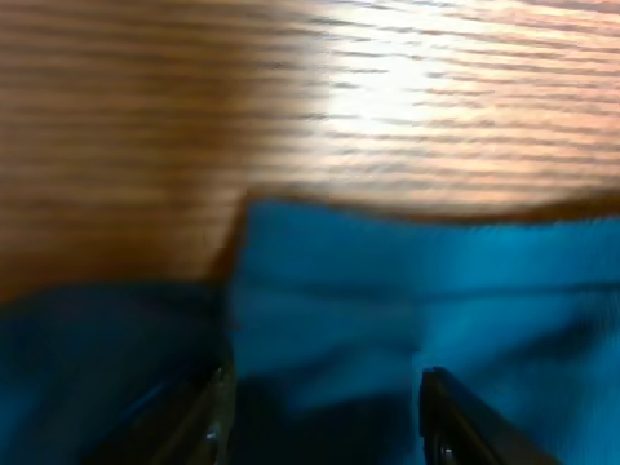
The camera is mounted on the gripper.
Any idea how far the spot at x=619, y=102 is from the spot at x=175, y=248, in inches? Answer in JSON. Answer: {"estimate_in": 5.0}
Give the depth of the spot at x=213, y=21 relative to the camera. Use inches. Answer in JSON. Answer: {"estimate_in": 3.7}
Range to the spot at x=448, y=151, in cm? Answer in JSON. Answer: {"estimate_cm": 11.1}
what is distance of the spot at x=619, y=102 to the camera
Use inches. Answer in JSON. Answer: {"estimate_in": 4.3}
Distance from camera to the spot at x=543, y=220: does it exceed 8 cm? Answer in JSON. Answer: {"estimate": true}
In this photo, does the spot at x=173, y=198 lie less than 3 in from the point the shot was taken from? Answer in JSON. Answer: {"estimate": false}
